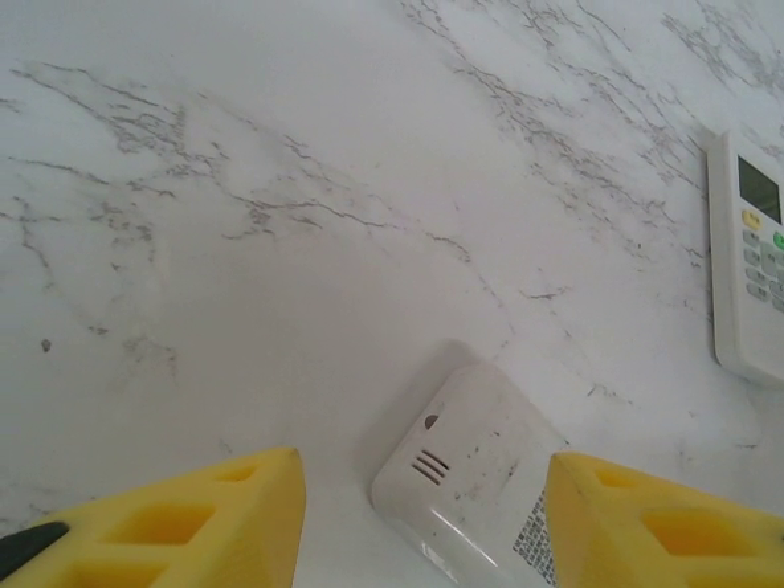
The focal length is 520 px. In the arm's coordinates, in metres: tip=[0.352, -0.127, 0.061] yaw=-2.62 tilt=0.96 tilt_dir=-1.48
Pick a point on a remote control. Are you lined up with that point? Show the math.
Remote control: pixel (758, 285)
Spot straight below the gripper: (329, 479)
Offset right in the picture ≈ 0.196 m
Offset up in the picture ≈ 0.089 m
Picture right, in the arm's axes = (cos(yaw), sin(yaw)) = (cos(-2.62), sin(-2.62)) = (-0.867, -0.498)
Picture up, in the arm's axes = (-sin(yaw), cos(yaw)) = (0.498, -0.867)
Move = offset right × picture right + offset up × picture up = 0.196 × (-0.867, -0.498) + 0.089 × (0.498, -0.867) = (-0.126, -0.175) m
New position = tip + move = (0.352, -0.127) + (-0.126, -0.175) = (0.226, -0.302) m
Length of the move = √((-0.126)² + (-0.175)²) = 0.216 m
Lined up (within 0.02 m)? 0.216 ≥ 0.02, so no
